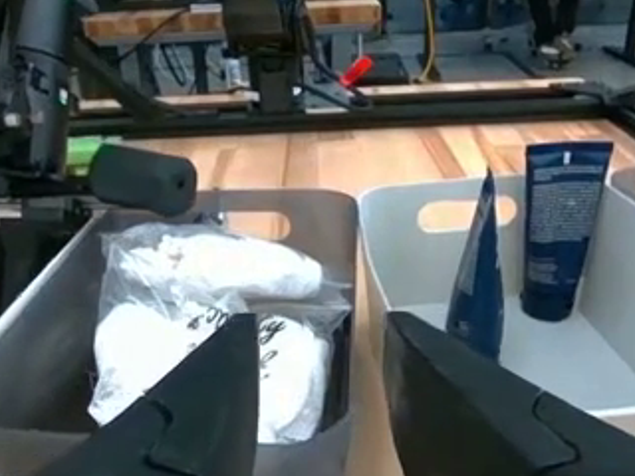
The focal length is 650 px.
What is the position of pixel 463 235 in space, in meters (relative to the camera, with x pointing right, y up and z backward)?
(0.084, 0.002, -0.383)

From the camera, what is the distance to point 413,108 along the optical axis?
752 mm

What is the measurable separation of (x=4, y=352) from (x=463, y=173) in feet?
1.485

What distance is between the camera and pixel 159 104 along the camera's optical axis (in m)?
0.735

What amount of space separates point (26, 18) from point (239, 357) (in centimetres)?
27.4

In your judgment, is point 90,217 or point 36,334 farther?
point 90,217

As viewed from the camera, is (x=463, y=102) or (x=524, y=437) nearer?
(x=524, y=437)

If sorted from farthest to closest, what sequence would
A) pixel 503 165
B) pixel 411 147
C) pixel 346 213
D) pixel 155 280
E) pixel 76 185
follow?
pixel 411 147
pixel 503 165
pixel 346 213
pixel 76 185
pixel 155 280

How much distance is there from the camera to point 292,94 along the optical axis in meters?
0.718

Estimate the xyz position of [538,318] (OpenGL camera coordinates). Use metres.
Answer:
(0.127, -0.046, -0.382)

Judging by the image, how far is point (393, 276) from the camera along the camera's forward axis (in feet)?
1.271

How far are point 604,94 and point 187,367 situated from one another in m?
0.758

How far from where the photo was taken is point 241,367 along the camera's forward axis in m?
0.084

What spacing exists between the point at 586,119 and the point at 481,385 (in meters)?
0.716

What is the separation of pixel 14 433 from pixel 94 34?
1679mm

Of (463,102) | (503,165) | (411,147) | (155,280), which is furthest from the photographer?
(463,102)

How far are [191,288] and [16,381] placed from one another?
0.078m

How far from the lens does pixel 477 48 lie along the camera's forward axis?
170.01 inches

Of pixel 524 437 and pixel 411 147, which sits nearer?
pixel 524 437

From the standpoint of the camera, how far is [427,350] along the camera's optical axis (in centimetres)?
8.9

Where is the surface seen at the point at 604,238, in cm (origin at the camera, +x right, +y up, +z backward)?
(15.5, -0.1, -36.3)

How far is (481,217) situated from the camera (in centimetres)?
32.6

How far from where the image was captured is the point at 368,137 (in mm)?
704
